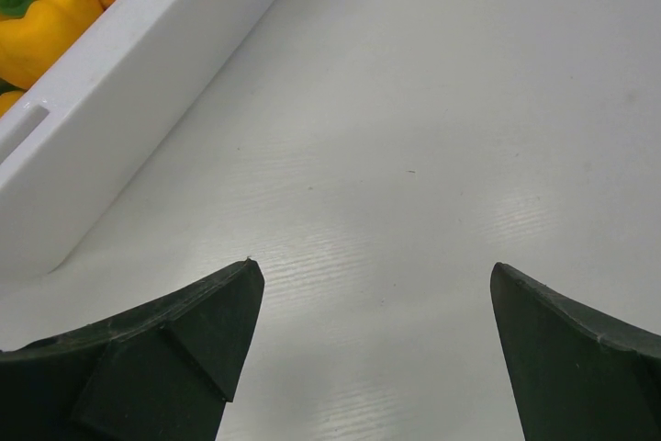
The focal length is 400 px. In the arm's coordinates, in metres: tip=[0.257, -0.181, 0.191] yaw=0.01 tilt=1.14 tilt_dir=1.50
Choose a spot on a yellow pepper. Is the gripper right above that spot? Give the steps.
Yellow pepper: at (34, 37)
Spot straight below the gripper: (342, 299)
Offset right in the image ~ -0.191 m
Offset up in the image ~ 0.139 m
Image right, in the arm's axes = (cos(yaw), sin(yaw)) = (cos(0.01), sin(0.01)) = (1.000, 0.010)
Image up, in the arm's axes = (-sin(yaw), cos(yaw)) = (-0.010, 1.000)
Move = offset right * image right + offset up * image up = -0.191 * (1.000, 0.010) + 0.139 * (-0.010, 1.000) = (-0.192, 0.137) m
Goal = tip + move = (0.257, -0.181) + (-0.192, 0.137) = (0.065, -0.044) m
Length of the move = sqrt((-0.192)**2 + 0.137**2) = 0.236 m
Lined up (within 0.02 m)? 0.236 >= 0.02, so no
